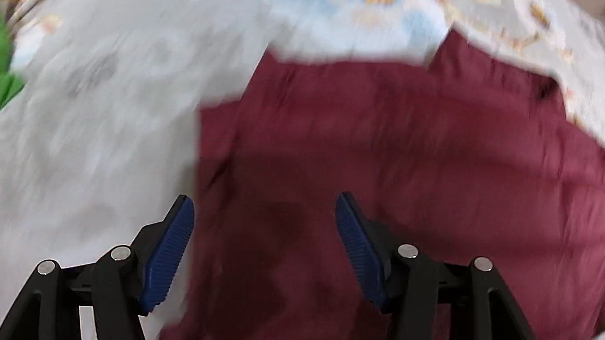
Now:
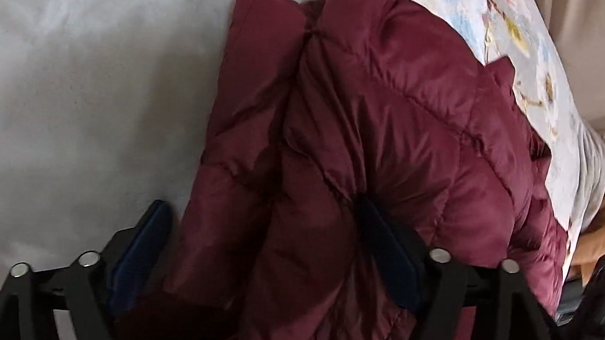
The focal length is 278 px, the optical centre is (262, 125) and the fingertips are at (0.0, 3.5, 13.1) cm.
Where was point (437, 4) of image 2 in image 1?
[381, 19]
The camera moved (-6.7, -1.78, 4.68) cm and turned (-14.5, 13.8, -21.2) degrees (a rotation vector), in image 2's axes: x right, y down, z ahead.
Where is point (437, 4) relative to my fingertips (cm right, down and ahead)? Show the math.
Same point in image 1: (381, 19)
Lens distortion: too large to triangulate
Depth by eye ≈ 22.8 cm
Right of the camera ≈ 18.3 cm
Down from the camera ≈ -12.7 cm
From the fingertips = (right, down, depth) − fingertips = (18.3, -12.7, 22.8) − (0.0, 3.5, 13.1) = (18.3, -16.2, 9.7) cm
Between the fingers? no
